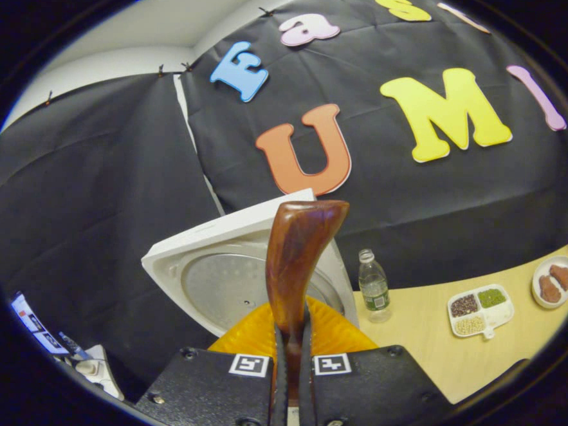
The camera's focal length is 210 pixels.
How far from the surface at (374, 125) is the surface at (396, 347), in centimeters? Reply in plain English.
The actual distance between the surface at (396, 347) and the surface at (374, 125) is close to 59.1 centimeters.

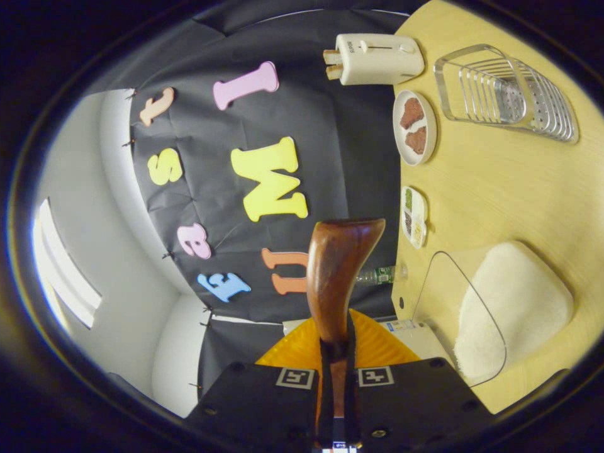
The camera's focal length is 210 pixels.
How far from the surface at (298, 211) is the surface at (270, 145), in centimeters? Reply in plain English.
The actual distance between the surface at (270, 145) and the surface at (298, 211) is close to 32.6 centimeters.

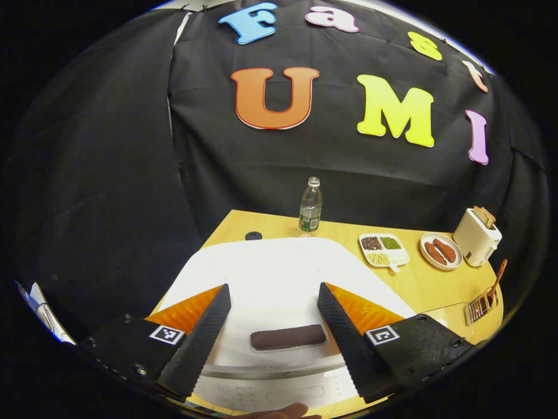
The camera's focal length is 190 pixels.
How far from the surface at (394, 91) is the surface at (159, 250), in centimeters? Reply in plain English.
The actual distance between the surface at (159, 250) and the surface at (394, 91) is close to 122.8 centimeters.

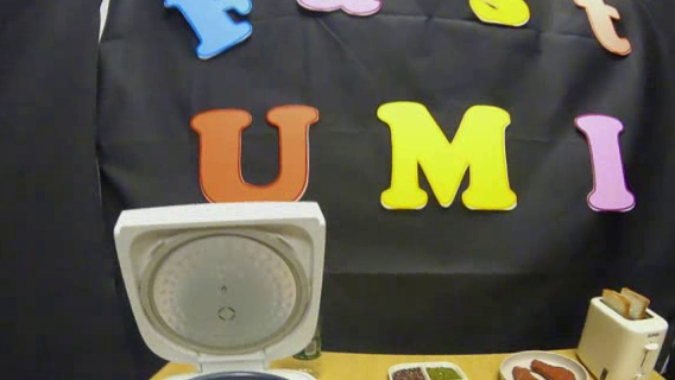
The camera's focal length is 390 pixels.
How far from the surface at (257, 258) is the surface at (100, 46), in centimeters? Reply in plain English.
The actual distance between the surface at (100, 46) and the surface at (257, 258) is close to 93.1 centimeters.

